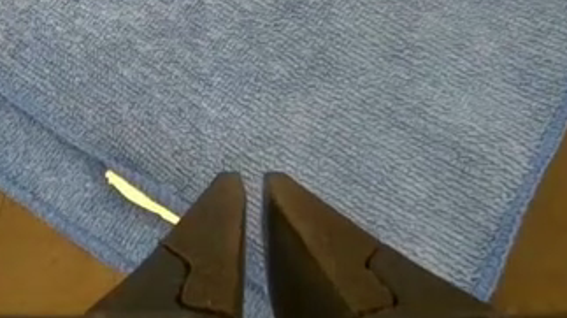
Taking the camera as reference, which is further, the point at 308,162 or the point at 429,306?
the point at 308,162

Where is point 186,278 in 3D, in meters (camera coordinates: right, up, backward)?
(-0.011, -0.014, -0.066)

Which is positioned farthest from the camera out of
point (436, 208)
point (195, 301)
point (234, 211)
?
point (436, 208)

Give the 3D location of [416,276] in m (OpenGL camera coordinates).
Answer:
(0.015, -0.013, -0.071)

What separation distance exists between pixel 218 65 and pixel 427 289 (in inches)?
4.21

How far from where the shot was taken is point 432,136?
6.18 inches

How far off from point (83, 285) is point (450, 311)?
0.370 feet

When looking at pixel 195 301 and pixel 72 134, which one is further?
pixel 72 134

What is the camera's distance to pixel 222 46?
6.37 inches

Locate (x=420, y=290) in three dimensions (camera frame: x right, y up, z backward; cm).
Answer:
(1.5, -1.4, -6.7)

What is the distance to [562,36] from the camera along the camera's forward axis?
0.17 meters

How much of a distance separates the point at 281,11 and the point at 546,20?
0.07 meters

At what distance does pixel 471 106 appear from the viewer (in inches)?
6.31

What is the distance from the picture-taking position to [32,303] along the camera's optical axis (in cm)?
14.7

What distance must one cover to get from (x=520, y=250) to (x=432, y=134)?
3.6 cm

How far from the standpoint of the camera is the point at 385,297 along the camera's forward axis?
0.212 ft

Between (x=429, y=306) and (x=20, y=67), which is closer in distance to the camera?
(x=429, y=306)

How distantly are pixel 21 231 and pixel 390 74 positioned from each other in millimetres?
111

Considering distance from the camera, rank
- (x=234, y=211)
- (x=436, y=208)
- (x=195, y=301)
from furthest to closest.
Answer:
(x=436, y=208)
(x=234, y=211)
(x=195, y=301)

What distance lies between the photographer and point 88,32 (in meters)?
0.16

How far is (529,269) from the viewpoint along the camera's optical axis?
15.6cm

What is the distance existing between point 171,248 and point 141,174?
8.3 cm

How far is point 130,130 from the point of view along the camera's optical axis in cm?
15.6
